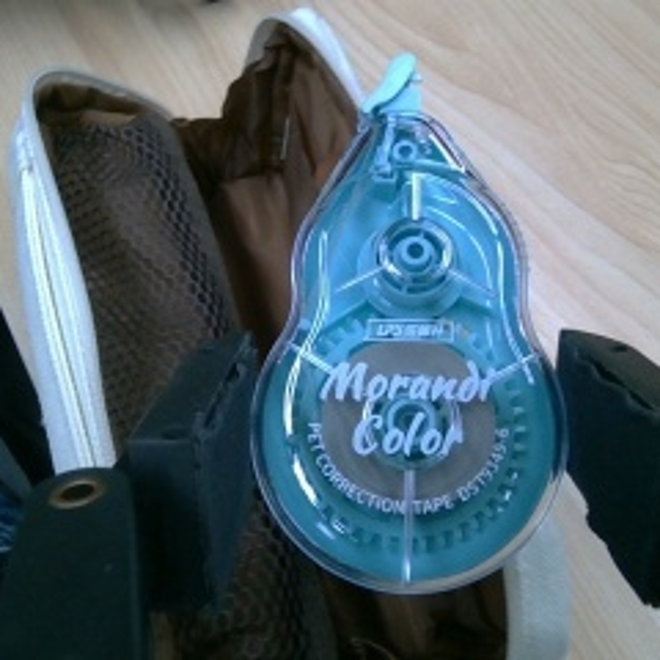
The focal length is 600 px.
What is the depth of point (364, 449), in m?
0.079
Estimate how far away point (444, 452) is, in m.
0.079
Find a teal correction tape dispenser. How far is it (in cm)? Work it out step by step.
Pixel: (408, 422)
Endpoints: (338, 169), (448, 586)
Apparent span = sqrt((448 - 338)**2 + (586 - 169)**2) = 431 px
Real span ~ 6.1 cm
Distance = focal length * real span / apparent span = 600 * 6.1 / 431 = 8.5 cm
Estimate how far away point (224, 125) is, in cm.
23.4
